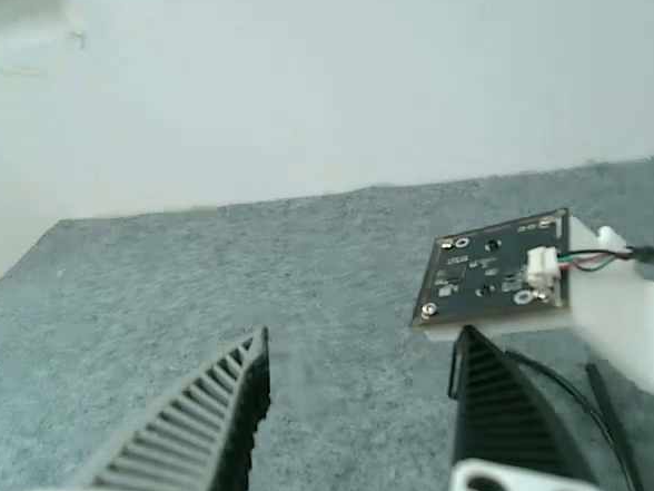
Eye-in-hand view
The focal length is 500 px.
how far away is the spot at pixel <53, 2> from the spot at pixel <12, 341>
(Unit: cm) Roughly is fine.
Roughly 30 cm.
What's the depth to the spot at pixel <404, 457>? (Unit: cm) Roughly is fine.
Roughly 26 cm.
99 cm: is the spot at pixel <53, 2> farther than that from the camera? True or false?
False.
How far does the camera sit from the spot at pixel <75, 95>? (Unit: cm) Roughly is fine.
Roughly 49 cm.
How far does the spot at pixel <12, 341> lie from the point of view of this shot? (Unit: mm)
Roughly 430 mm.
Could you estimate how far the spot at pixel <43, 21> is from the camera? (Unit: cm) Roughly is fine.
Roughly 45 cm.
